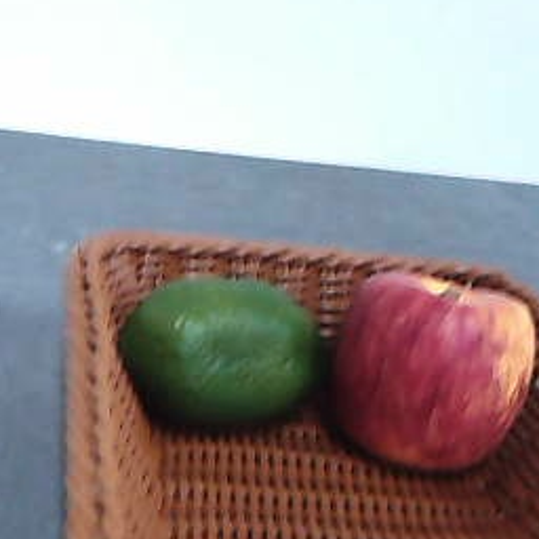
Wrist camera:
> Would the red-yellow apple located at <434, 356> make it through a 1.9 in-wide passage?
no
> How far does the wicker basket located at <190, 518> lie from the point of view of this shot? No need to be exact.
I'd say 13 in.
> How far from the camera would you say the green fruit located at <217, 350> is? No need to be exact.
About 14 in.
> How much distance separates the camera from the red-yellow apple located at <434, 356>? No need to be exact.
It's about 13 in away.
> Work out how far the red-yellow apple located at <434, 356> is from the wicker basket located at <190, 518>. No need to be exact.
Just about 4 in.
